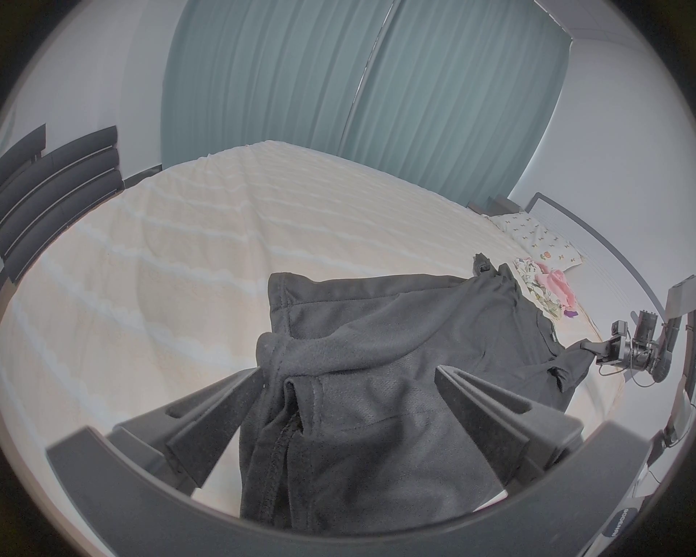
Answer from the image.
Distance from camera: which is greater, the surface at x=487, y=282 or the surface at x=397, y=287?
surface at x=487, y=282
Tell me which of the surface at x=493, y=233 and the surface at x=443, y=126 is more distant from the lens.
surface at x=443, y=126
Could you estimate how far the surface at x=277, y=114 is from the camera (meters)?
1.036
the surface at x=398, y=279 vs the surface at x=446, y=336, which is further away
surface at x=398, y=279
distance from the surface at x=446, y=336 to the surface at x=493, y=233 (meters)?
1.001
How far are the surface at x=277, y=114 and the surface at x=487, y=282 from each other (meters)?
1.593
